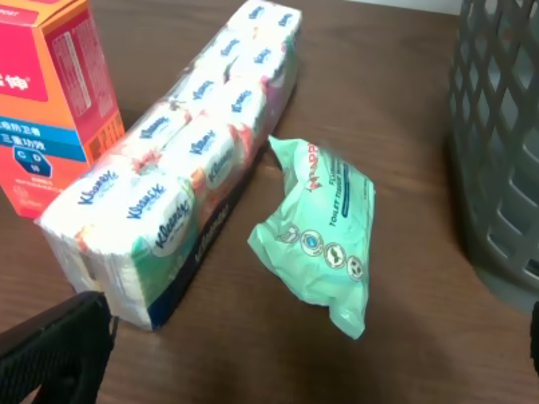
> Would pulling the teal wipes packet @ (308, 242) toward the long tissue pack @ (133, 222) mean dragging it to the right in the image?
no
> Copying the photo's arrangement of the teal wipes packet @ (308, 242) and the long tissue pack onto a shelf, which side would the long tissue pack occupy, right or left?
left
